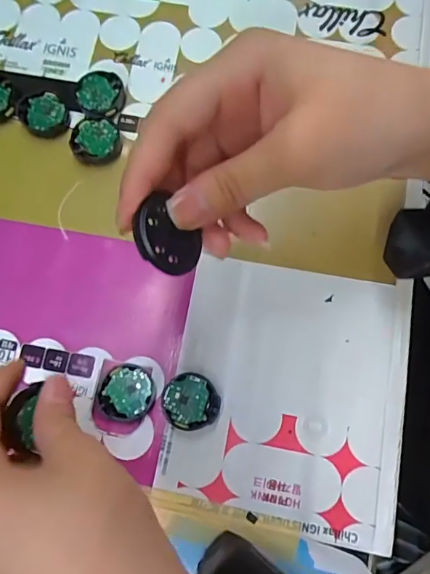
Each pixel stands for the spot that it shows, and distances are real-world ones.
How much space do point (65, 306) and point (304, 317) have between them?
0.140 metres

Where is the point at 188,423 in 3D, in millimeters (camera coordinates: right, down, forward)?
(-14, 73, 240)

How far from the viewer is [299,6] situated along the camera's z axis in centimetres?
31.1

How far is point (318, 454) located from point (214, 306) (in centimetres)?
9.8

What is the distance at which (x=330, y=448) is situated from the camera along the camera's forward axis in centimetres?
24.3

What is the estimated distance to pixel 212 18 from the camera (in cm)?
30.9

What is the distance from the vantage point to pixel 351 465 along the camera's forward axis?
0.787 feet

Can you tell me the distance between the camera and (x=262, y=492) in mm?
239

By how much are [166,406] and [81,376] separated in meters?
0.053

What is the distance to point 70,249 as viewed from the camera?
0.272m

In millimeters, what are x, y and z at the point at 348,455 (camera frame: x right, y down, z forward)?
(72, 90, 242)

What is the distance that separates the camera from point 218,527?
235 millimetres

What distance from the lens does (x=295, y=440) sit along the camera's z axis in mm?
245

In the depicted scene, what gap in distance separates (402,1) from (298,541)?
0.348 metres

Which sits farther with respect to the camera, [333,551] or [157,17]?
[157,17]

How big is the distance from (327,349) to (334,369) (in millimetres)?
12

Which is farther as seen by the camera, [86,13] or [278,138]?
[86,13]

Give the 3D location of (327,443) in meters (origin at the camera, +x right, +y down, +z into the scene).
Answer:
(0.061, 0.085, 0.244)

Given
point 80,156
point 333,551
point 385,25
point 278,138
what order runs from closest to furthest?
point 278,138 → point 333,551 → point 80,156 → point 385,25

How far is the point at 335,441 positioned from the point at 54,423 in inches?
5.82

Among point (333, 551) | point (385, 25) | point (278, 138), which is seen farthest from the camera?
point (385, 25)

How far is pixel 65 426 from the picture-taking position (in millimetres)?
177
